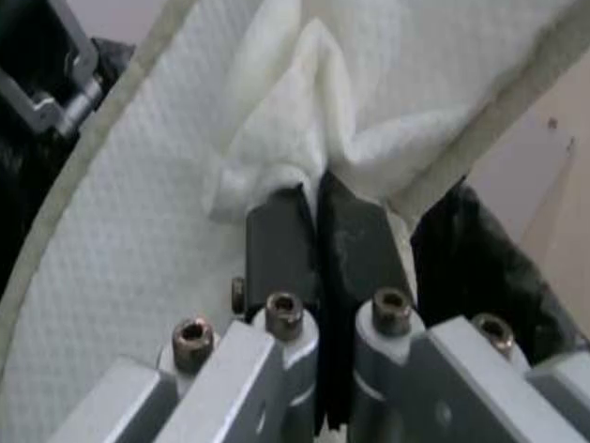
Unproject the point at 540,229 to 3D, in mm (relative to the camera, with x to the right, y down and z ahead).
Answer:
(785, 17, 1505)

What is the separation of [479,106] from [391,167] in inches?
1.10

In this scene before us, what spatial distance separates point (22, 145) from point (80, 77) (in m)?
0.031

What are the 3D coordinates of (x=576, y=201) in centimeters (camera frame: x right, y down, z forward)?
(85.5, -4.8, 143.4)

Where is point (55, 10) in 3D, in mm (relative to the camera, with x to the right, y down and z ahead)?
(-84, -56, 152)

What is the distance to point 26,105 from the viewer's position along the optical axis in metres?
0.161

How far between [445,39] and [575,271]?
152.9cm

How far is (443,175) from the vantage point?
0.137 metres

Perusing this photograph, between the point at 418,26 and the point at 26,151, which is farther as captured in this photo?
the point at 26,151

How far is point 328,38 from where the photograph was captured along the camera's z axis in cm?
12.6

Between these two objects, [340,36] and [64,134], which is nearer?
[340,36]

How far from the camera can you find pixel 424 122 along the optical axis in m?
0.130

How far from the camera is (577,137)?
1441 mm

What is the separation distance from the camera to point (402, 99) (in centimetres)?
13.1

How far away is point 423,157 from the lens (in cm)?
13.3

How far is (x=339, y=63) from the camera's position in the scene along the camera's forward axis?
0.127m

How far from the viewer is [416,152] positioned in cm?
13.1

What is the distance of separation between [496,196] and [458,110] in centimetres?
133.6

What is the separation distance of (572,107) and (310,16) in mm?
1598

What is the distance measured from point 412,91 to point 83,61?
124mm
